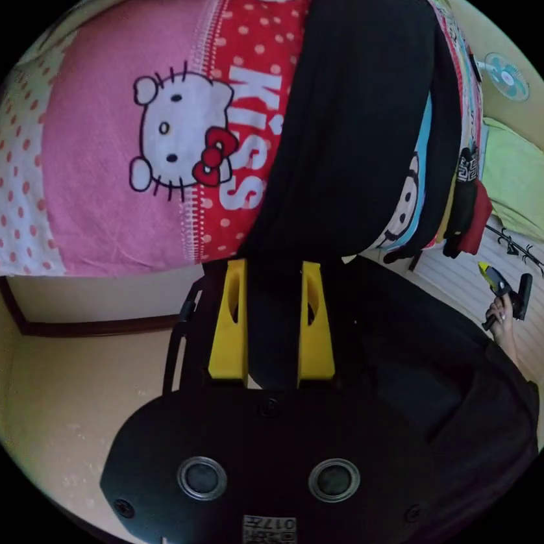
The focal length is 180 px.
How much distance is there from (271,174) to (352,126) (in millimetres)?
88

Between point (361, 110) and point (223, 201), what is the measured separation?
147 mm

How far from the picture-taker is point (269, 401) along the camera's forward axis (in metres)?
0.05

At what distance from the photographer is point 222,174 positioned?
0.11m

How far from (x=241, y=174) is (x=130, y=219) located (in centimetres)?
8.3

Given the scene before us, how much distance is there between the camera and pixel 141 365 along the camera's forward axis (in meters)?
0.67

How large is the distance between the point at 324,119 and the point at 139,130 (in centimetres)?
13.1

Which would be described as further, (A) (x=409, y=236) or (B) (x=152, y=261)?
(A) (x=409, y=236)

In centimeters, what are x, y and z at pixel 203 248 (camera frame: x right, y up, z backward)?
(-5.8, 2.0, -14.7)

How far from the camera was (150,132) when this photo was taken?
0.07m

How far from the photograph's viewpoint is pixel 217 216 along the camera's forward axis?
0.422 ft

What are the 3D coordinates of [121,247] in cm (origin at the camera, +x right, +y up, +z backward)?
(-11.4, 1.8, -11.1)

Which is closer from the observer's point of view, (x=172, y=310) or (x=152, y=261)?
(x=152, y=261)

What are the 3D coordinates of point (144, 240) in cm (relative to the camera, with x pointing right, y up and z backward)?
(-9.5, 2.3, -11.7)

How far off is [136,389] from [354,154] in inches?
39.22

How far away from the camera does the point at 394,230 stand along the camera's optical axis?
266 millimetres

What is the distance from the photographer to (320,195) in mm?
152

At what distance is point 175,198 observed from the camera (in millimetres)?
107

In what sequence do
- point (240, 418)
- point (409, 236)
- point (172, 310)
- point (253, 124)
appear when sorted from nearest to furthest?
point (240, 418) → point (253, 124) → point (409, 236) → point (172, 310)

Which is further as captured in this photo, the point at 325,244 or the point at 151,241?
the point at 325,244

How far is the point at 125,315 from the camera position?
0.79 metres

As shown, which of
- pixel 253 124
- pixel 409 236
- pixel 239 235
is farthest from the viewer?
pixel 409 236

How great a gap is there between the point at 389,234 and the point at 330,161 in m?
0.20
